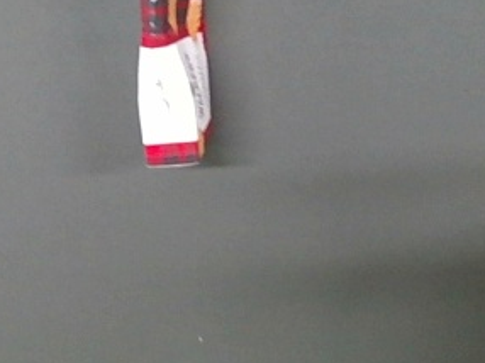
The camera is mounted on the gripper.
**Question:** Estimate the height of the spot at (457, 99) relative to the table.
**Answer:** Its height is 0.0 centimeters.

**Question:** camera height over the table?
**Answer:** The camera is at 59.4 centimeters.

